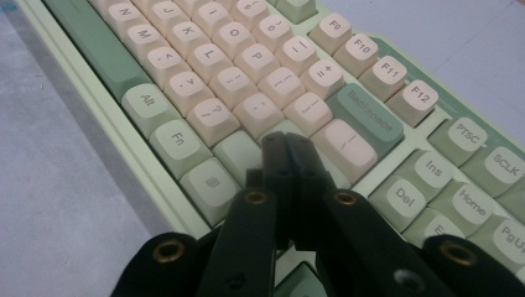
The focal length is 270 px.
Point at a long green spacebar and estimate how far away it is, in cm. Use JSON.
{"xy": [120, 73], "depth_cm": 12.0}
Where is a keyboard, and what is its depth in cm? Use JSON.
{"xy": [199, 74], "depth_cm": 12.9}
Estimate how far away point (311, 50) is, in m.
0.14
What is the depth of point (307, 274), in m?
0.09
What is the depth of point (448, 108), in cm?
13.7
